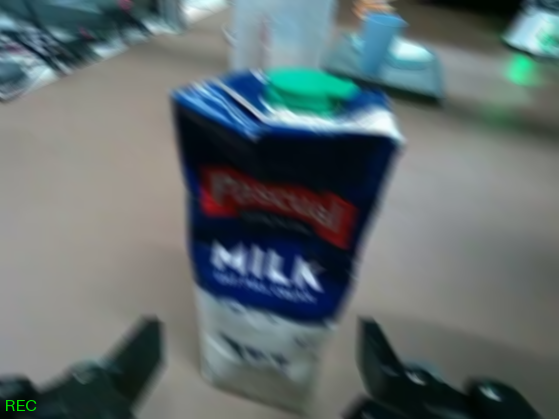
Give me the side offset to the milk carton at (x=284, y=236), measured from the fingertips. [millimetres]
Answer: 10 mm right
